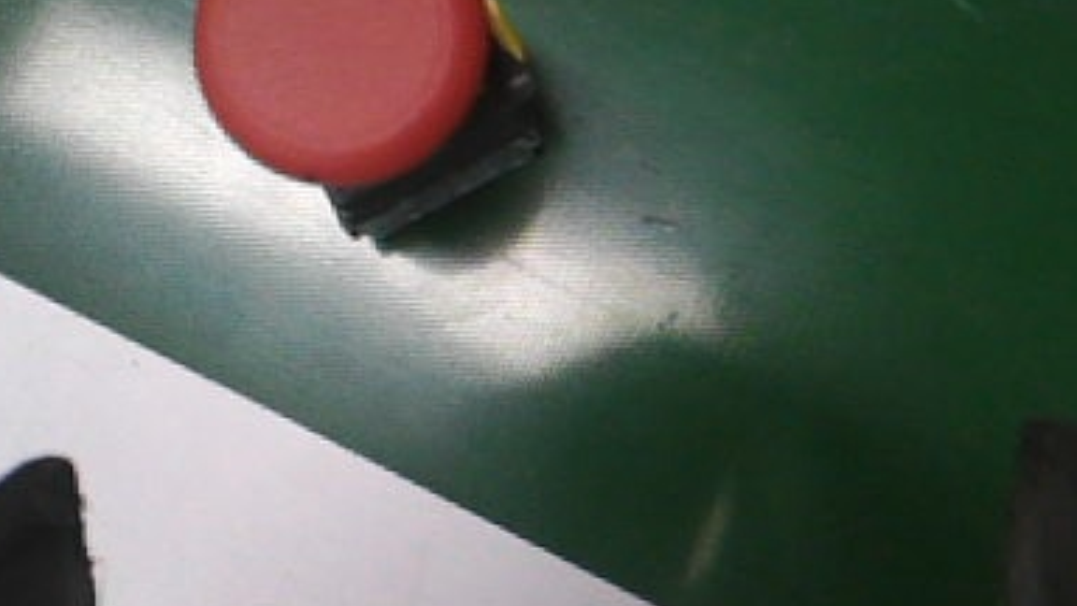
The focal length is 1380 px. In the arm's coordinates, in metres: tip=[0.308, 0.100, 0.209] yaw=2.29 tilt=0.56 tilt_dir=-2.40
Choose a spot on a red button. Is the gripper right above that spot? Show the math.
Red button: pixel (340, 21)
Going straight down, the gripper lands at: (578, 498)
Gap right in the image ≈ -0.027 m
Gap up in the image ≈ 0.061 m
Image right, in the arm's axes = (cos(yaw), sin(yaw)) = (cos(2.29), sin(2.29)) = (-0.659, 0.752)
Image up, in the arm's axes = (-sin(yaw), cos(yaw)) = (-0.752, -0.659)
Move = gap right * image right + gap up * image up = -0.027 * (-0.659, 0.752) + 0.061 * (-0.752, -0.659) = (-0.028, -0.061) m
Target = tip + move = (0.308, 0.100) + (-0.028, -0.061) = (0.280, 0.039) m
Length of the move = sqrt((-0.028)^2 + (-0.061)^2) = 0.067 m
Lined up (within 0.02 m)? 0.067 >= 0.02, so no
